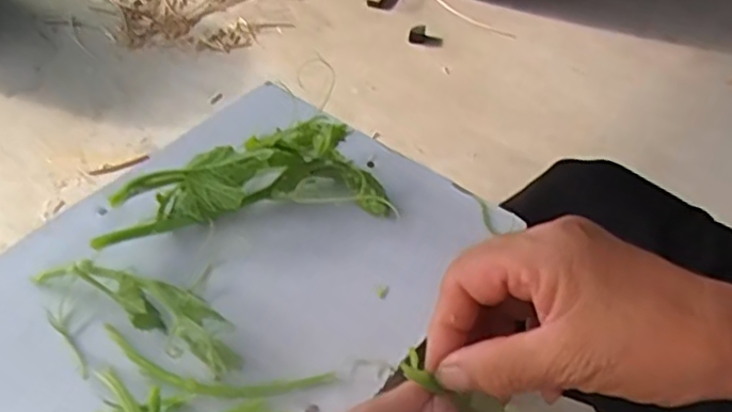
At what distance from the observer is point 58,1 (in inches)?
56.53

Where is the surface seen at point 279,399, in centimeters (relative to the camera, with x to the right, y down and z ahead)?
(-4.7, 10.4, 37.1)

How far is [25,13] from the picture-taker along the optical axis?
1.405m

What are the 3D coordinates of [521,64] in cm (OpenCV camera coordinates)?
(29.3, -26.7, 130.2)

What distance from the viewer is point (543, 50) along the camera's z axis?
4.311ft

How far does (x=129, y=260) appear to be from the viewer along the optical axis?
43.2 centimetres

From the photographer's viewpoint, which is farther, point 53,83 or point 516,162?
point 53,83

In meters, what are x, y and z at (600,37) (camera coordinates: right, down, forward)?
(0.449, -0.322, 1.323)

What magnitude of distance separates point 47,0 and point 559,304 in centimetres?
146.2

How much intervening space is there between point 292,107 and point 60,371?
256 mm

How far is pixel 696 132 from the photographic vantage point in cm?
112.3

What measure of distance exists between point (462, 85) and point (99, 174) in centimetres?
64.1

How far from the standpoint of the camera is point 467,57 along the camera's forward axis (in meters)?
1.299

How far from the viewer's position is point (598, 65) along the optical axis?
1.279 meters

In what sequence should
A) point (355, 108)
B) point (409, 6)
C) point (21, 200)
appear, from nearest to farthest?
point (21, 200) → point (355, 108) → point (409, 6)

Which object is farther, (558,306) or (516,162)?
(516,162)

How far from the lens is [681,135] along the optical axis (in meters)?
1.123

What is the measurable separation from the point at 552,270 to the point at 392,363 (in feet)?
0.484

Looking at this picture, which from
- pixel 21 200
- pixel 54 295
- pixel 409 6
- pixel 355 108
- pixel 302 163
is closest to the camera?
pixel 54 295

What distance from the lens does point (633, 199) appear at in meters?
0.494

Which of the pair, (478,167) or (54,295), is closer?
(54,295)

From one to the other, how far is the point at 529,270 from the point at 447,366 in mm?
55

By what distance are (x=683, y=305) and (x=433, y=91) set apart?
1.021m
